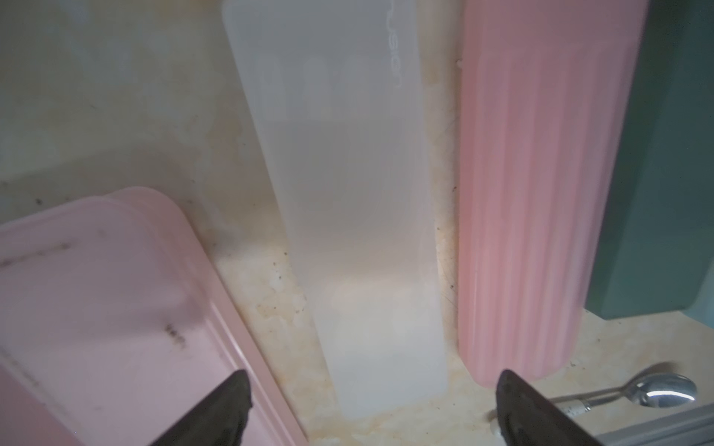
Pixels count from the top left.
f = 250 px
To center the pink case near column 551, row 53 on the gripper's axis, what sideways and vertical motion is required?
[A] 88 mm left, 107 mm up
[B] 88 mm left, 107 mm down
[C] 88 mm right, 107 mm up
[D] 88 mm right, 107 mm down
C

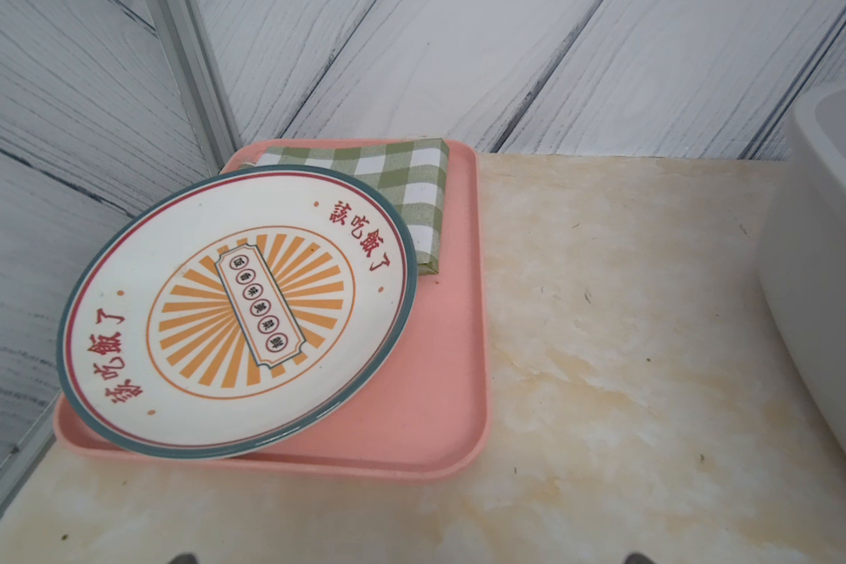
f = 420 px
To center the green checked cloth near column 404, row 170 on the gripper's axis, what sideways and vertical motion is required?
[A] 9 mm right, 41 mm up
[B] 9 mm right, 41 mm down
A

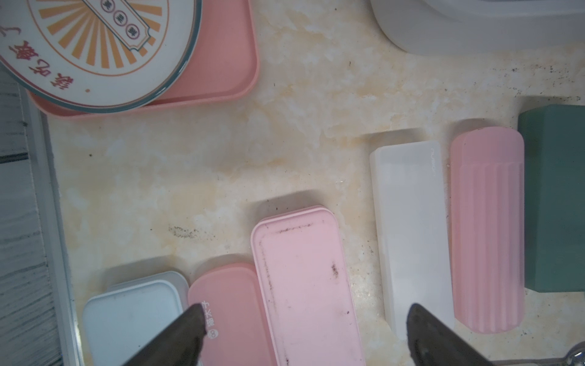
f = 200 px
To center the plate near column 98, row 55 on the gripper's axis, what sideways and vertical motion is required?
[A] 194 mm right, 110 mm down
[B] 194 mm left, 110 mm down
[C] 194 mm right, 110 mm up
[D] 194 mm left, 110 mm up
D

